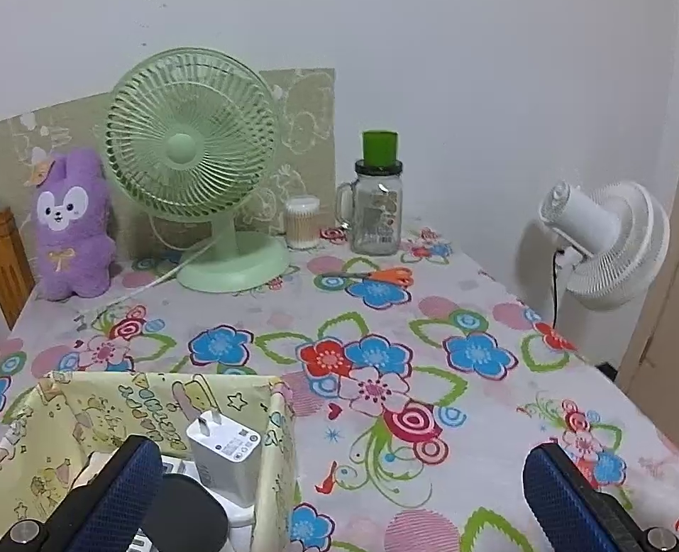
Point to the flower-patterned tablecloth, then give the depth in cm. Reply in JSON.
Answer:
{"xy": [406, 436], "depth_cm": 35.6}

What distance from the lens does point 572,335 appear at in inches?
46.86

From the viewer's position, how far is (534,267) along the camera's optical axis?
1.001 metres

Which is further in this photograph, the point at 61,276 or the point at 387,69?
the point at 387,69

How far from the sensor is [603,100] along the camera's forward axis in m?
0.834

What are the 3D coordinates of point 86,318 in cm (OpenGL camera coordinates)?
(-34.9, -5.2, -52.8)

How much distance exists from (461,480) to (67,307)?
566 mm

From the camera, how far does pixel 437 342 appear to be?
1.571 ft

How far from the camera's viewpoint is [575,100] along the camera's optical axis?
0.814 metres

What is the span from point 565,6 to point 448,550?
0.972m

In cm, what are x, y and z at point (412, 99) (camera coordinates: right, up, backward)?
(12.8, 31.4, -72.3)

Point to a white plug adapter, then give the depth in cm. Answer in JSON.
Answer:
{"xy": [225, 454], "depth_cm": 24.3}

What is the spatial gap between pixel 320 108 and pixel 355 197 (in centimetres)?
17.2

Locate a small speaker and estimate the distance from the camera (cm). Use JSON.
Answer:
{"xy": [186, 525], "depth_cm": 23.0}

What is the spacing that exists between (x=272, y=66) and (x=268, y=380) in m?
0.534

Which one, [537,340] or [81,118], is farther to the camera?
[81,118]

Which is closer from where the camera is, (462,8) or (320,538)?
(320,538)

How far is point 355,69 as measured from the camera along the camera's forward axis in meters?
0.672

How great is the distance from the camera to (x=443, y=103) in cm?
74.2

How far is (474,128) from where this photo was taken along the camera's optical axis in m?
0.783
